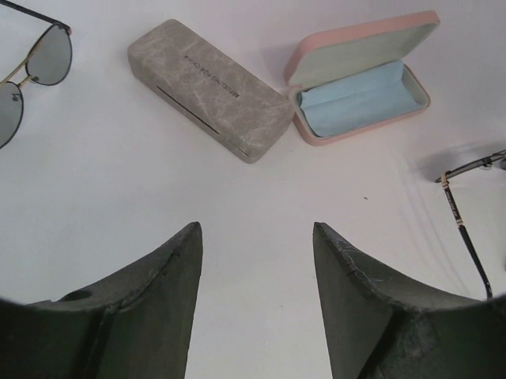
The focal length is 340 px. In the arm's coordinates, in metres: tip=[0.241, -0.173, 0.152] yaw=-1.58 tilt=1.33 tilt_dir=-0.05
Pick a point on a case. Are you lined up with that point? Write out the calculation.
Case: pixel (353, 50)
Going straight down, the gripper lands at: (227, 287)
Gap right in the picture ≈ 0.106 m
Gap up in the picture ≈ 0.211 m
Picture right, in the arm's axes = (cos(yaw), sin(yaw)) = (cos(-1.58), sin(-1.58)) = (-0.009, -1.000)
Picture up, in the arm's axes = (-sin(yaw), cos(yaw)) = (1.000, -0.009)
Move = gap right · picture right + gap up · picture up = 0.106 · (-0.009, -1.000) + 0.211 · (1.000, -0.009) = (0.210, -0.108) m
Target = tip + move = (0.241, -0.173) + (0.210, -0.108) = (0.451, -0.281) m
Length of the move = √(0.210² + (-0.108)²) = 0.236 m
Lined up (within 0.02 m)? 0.236 ≥ 0.02, so no
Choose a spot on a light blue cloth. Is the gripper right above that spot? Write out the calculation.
Light blue cloth: pixel (367, 98)
Going straight down, the gripper lands at: (227, 287)
Gap right in the picture ≈ 0.147 m
Gap up in the picture ≈ 0.208 m
Picture right, in the arm's axes = (cos(yaw), sin(yaw)) = (cos(-1.58), sin(-1.58)) = (-0.009, -1.000)
Picture up, in the arm's axes = (-sin(yaw), cos(yaw)) = (1.000, -0.009)
Move = gap right · picture right + gap up · picture up = 0.147 · (-0.009, -1.000) + 0.208 · (1.000, -0.009) = (0.207, -0.149) m
Target = tip + move = (0.241, -0.173) + (0.207, -0.149) = (0.448, -0.322) m
Length of the move = √(0.207² + (-0.149)²) = 0.255 m
Lined up (within 0.02 m)? 0.255 ≥ 0.02, so no
